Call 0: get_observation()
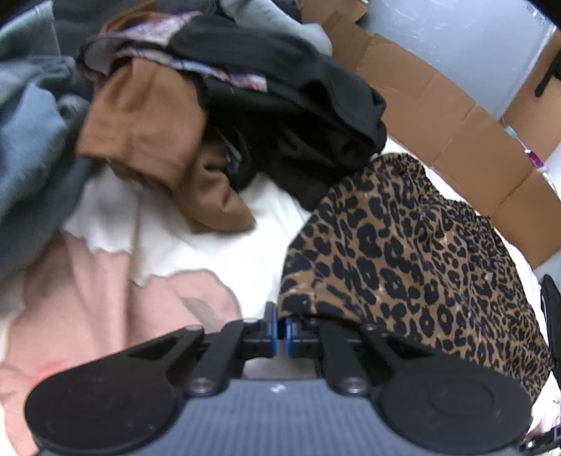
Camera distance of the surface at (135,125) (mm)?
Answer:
135 mm.
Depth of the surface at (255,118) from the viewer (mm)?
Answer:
I'd say 202 mm.
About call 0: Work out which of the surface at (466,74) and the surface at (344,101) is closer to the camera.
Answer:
That would be the surface at (344,101).
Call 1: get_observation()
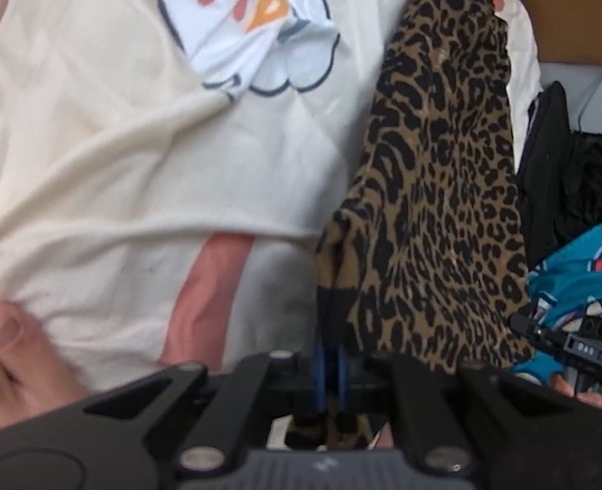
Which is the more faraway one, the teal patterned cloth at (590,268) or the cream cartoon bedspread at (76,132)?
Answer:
Farther: the teal patterned cloth
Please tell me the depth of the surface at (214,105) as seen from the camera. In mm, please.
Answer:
165 mm or so.
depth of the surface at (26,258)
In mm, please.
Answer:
The surface at (26,258) sits about 140 mm away.
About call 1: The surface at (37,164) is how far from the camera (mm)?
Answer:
138 mm or so.
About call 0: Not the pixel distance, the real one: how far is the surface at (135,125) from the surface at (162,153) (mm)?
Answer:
approx 29 mm
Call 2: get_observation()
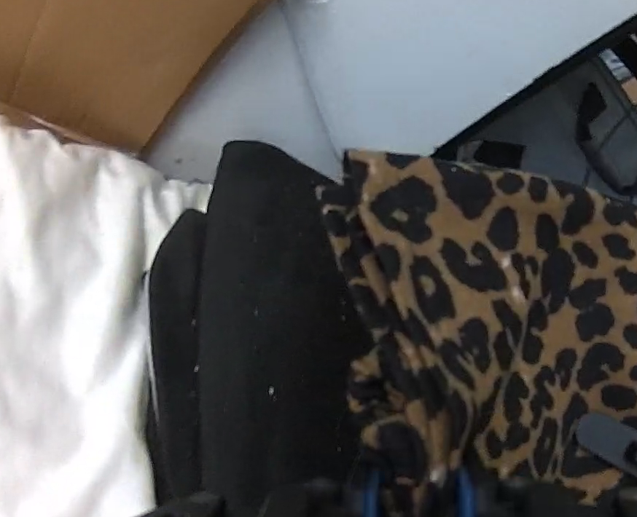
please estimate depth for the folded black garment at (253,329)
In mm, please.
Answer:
It's about 291 mm away.
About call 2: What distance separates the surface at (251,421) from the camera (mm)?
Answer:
Around 263 mm.
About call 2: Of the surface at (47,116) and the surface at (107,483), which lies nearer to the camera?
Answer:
Pretty sure it's the surface at (107,483).
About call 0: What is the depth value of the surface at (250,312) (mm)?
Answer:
Somewhere near 169 mm.
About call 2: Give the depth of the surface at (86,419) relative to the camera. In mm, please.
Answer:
Depth: 221 mm.
